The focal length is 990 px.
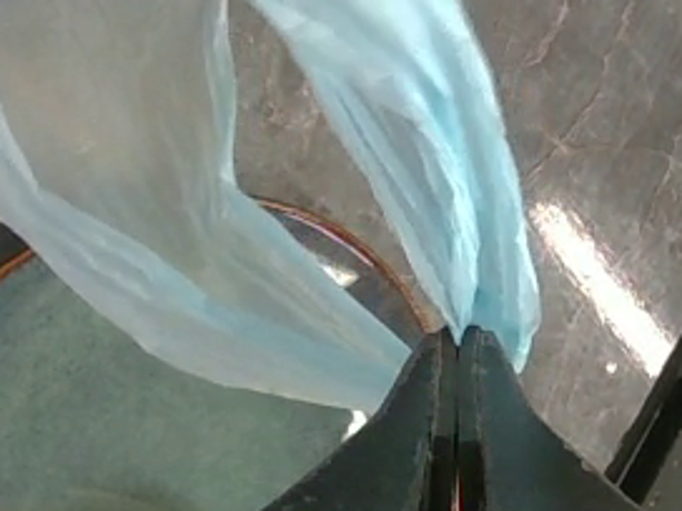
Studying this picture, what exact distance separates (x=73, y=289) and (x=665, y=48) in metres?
0.311

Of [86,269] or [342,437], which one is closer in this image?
[86,269]

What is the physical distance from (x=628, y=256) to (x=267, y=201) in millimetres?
208

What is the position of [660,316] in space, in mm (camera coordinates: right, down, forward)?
(165, 32, 492)

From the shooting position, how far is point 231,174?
33.9 cm

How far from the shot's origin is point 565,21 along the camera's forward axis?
0.430 metres

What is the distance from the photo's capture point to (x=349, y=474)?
0.091m

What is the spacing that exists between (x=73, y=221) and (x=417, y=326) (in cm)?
13.8

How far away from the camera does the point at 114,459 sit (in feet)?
1.075

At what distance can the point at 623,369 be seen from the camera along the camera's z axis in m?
0.479

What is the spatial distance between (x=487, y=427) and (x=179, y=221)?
0.227 metres

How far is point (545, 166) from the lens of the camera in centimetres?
43.3

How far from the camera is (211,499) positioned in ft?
1.144

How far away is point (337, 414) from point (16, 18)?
6.91 inches

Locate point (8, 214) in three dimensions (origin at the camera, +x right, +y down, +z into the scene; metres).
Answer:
(-0.097, -0.012, 0.303)

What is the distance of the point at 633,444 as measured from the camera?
0.498 metres

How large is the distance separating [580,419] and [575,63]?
169mm

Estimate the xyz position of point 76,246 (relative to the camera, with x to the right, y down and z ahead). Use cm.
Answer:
(-7.7, -0.3, 30.3)

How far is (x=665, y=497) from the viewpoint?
50.8 centimetres
